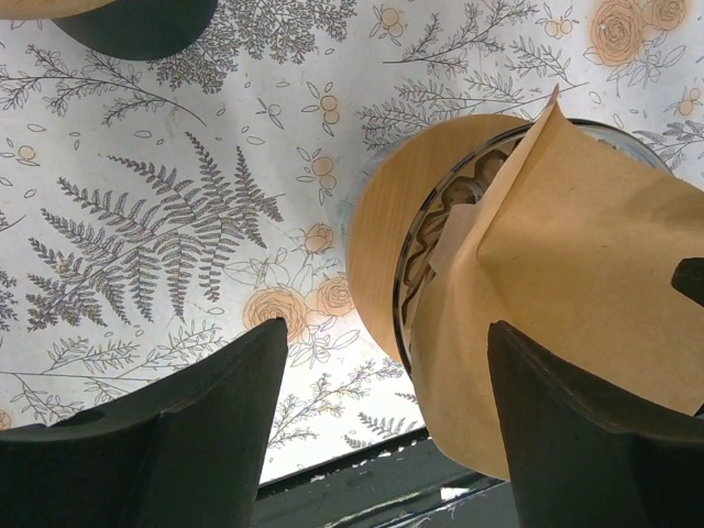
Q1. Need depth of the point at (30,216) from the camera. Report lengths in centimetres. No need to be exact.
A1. 27

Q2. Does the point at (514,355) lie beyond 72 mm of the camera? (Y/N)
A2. Y.

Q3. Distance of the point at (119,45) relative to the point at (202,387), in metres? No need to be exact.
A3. 0.22

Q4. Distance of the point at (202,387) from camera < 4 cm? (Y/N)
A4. N.

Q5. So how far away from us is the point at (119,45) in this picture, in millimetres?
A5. 249

